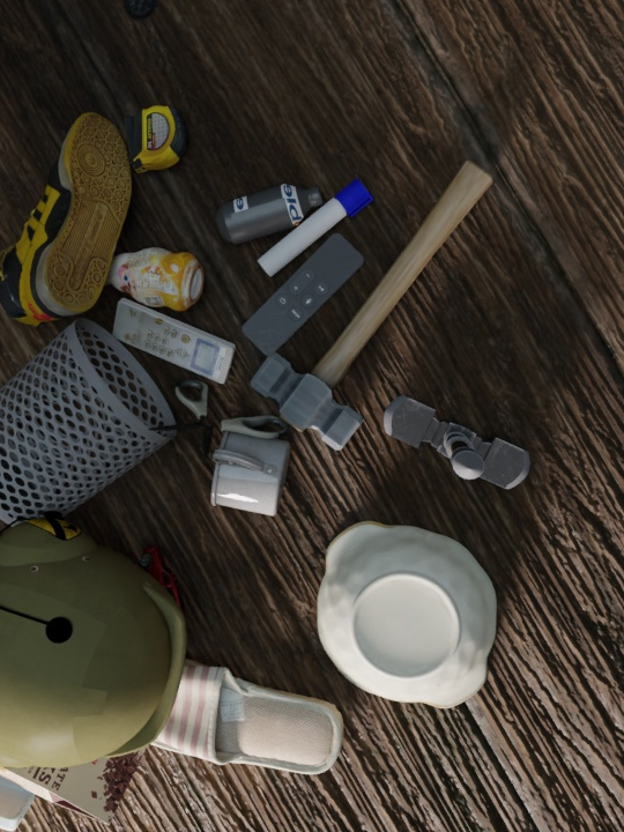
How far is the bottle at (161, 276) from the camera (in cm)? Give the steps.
Edges: (110, 270), (203, 286)
Real size across the view ≈ 10.1 cm
Size in the image = √((203 − 110)² + (286 − 270)²) = 94 px
Focal length ≈ 1060 px
Depth = focal length × real size ÷ size in the image = 1060 × 10.1 ÷ 94 = 113.9 cm
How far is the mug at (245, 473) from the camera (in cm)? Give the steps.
Edges: (253, 436), (239, 510)
Real size across the view ≈ 7.8 cm
Size in the image = √((253 − 239)² + (510 − 436)²) = 75 px
Depth = focal length × real size ÷ size in the image = 1060 × 7.8 ÷ 75 = 110.2 cm
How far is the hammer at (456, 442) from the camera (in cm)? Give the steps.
Edges: (383, 413), (526, 478)
Real size across the view ≈ 14.0 cm
Size in the image = √((526 − 383)² + (478 − 413)²) = 157 px
Depth = focal length × real size ÷ size in the image = 1060 × 14.0 ÷ 157 = 94.5 cm
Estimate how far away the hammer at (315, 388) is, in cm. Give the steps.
Edges: (473, 162), (322, 439)
Real size across the view ≈ 32.6 cm
Size in the image = √((473 − 322)² + (439 − 162)²) = 315 px
Depth = focal length × real size ÷ size in the image = 1060 × 32.6 ÷ 315 = 109.7 cm
